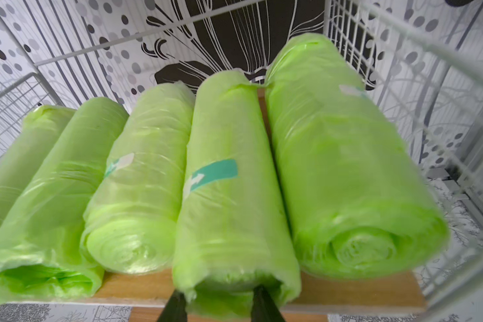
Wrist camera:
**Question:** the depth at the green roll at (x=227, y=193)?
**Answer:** 8.4cm.

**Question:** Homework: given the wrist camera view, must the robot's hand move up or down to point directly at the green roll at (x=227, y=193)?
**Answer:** Up.

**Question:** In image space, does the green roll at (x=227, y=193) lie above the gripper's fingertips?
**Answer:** Yes.

